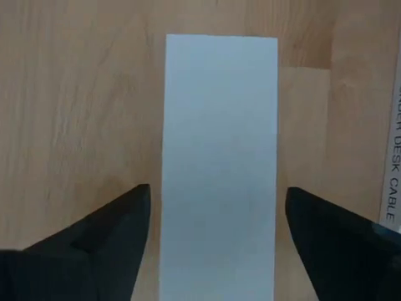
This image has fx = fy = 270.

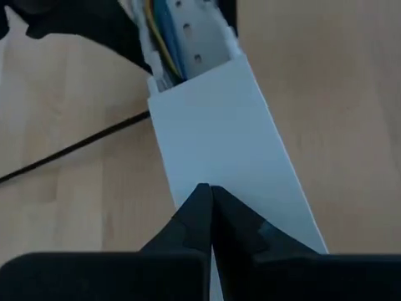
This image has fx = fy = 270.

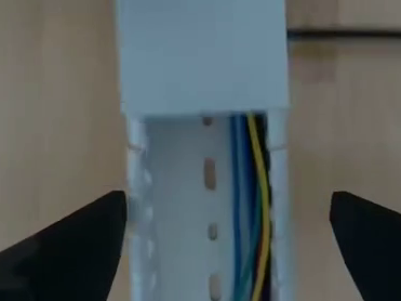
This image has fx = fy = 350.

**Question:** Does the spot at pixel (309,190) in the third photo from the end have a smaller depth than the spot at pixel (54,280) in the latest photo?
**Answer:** No.

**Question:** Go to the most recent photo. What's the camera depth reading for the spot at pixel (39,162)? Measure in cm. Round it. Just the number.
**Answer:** 16

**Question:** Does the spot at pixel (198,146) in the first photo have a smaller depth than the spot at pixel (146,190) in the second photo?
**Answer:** Yes.

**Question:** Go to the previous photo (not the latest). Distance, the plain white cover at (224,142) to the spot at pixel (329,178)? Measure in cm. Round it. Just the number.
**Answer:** 7

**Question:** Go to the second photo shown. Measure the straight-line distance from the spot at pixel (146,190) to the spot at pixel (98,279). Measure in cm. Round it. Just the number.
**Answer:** 14

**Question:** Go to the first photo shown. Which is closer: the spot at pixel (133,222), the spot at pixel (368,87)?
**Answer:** spot at pixel (133,222)

